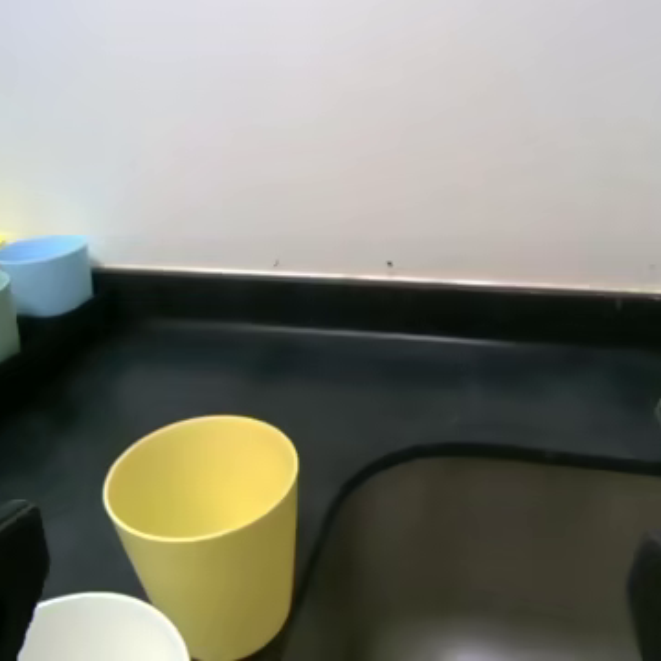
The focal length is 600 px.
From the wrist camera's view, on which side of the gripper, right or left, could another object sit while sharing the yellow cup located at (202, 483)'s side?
left
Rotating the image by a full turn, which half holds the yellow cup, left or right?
left
